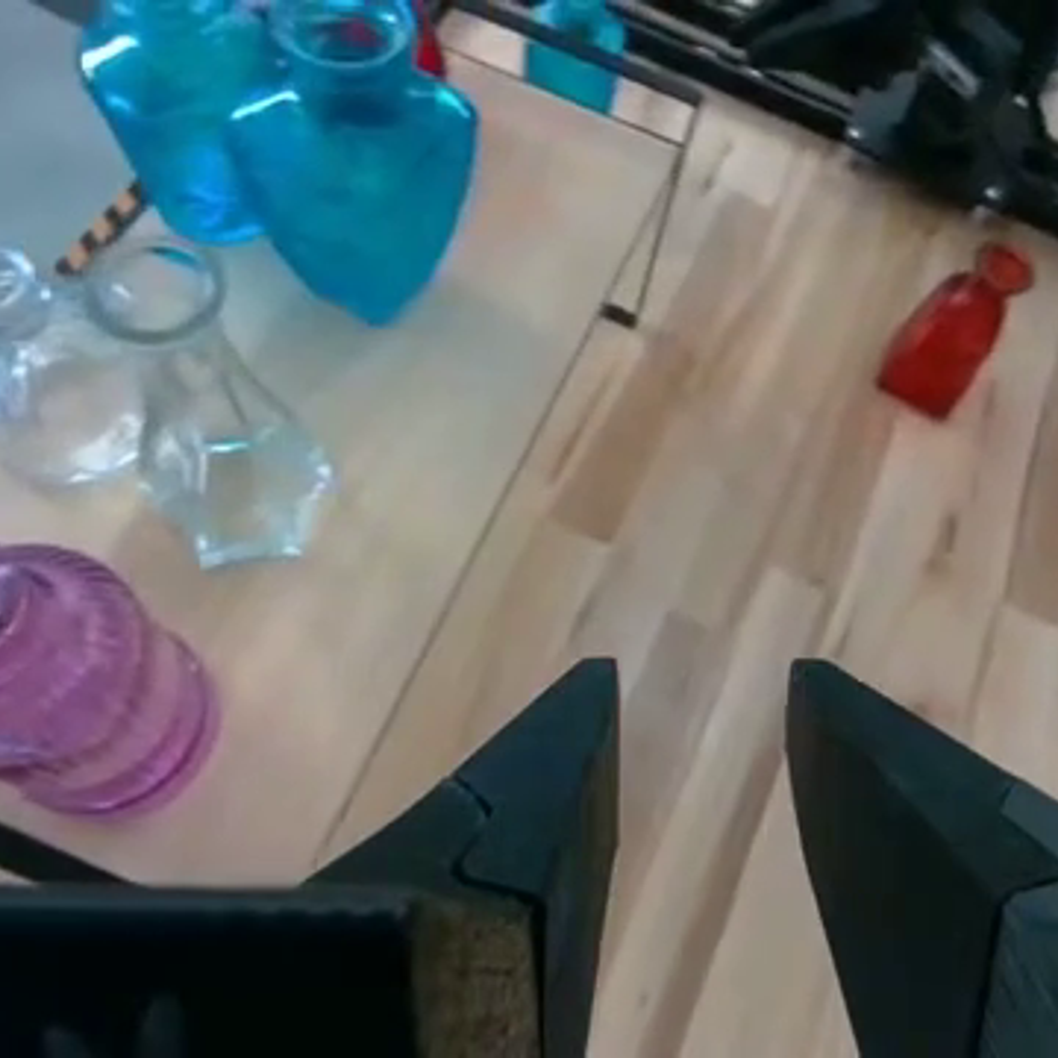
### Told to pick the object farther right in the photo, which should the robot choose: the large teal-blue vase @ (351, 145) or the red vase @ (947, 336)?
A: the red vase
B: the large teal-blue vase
A

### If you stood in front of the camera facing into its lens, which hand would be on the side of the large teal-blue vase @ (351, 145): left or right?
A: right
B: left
A

